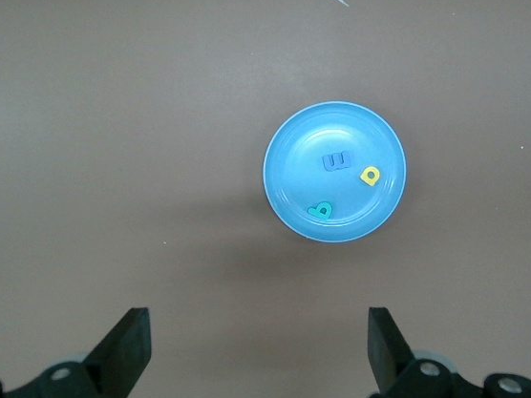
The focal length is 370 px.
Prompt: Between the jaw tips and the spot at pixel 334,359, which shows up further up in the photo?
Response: the jaw tips

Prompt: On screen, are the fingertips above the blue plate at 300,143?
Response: no

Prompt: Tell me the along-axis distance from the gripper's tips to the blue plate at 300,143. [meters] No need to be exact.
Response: 0.37 m

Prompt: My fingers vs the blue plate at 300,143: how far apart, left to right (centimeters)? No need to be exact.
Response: right by 3 cm

